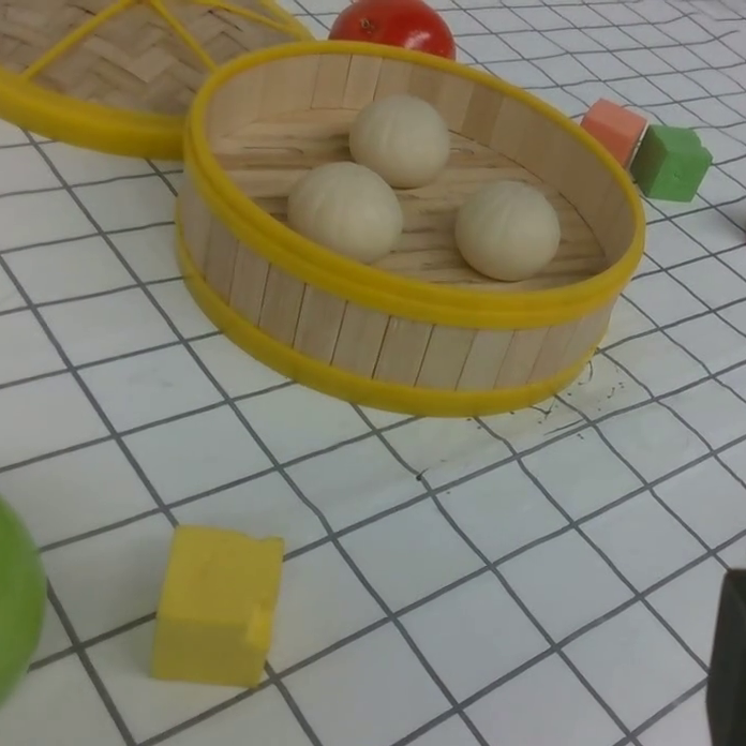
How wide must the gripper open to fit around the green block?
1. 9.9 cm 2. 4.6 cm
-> 2
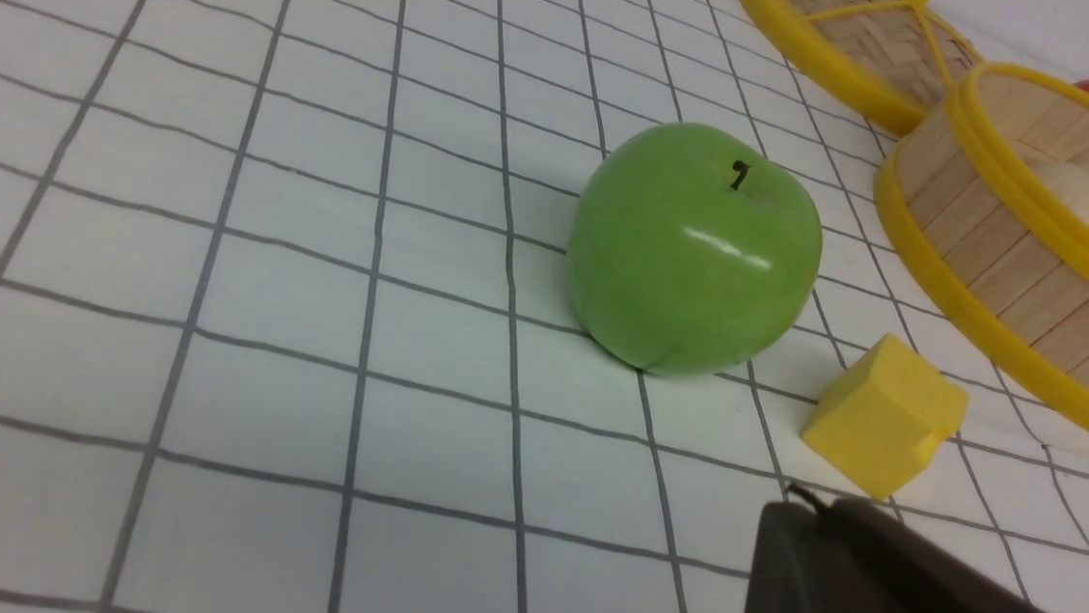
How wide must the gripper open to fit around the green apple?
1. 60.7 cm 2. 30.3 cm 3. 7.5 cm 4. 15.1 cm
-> 3
